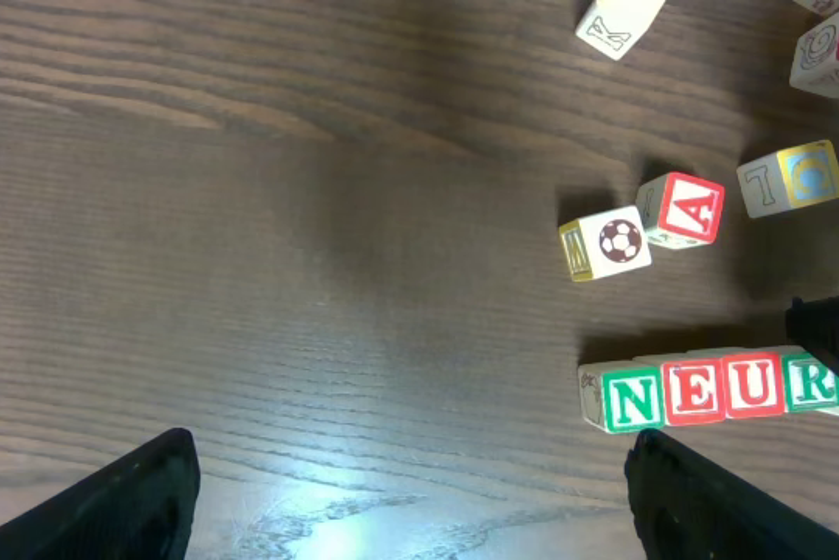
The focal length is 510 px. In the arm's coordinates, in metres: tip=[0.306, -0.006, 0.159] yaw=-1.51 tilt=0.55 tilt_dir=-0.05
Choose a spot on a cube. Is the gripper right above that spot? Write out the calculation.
Cube: at (790, 179)
Where the gripper would land: (385, 373)
Gap right in the image ≈ 0.197 m
Gap up in the image ≈ 0.098 m
Image right, in the arm's axes = (cos(yaw), sin(yaw)) = (cos(-1.51), sin(-1.51)) = (0.061, -0.998)
Image up, in the arm's axes = (-sin(yaw), cos(yaw)) = (0.998, 0.061)
Move = gap right * image right + gap up * image up = 0.197 * (0.061, -0.998) + 0.098 * (0.998, 0.061) = (0.110, -0.191) m
Goal = tip + move = (0.306, -0.006) + (0.110, -0.191) = (0.416, -0.197) m
Distance to move = sqrt(0.110^2 + (-0.191)^2) = 0.220 m
Lined up (within 0.02 m)? 0.220 >= 0.02, so no
